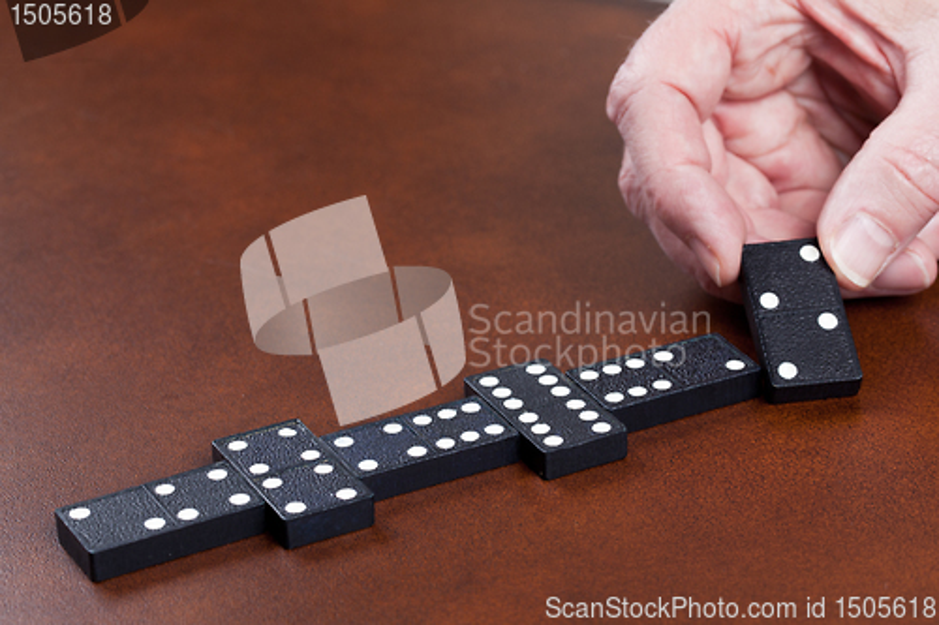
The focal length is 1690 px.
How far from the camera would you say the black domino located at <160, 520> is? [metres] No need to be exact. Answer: 0.32 m
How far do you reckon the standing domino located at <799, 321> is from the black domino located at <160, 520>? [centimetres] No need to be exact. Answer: 15 cm
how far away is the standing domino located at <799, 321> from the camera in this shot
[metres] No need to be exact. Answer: 0.39 m
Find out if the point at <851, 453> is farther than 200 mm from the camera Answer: Yes
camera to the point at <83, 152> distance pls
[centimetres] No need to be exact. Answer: 52 cm
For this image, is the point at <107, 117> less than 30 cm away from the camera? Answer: No
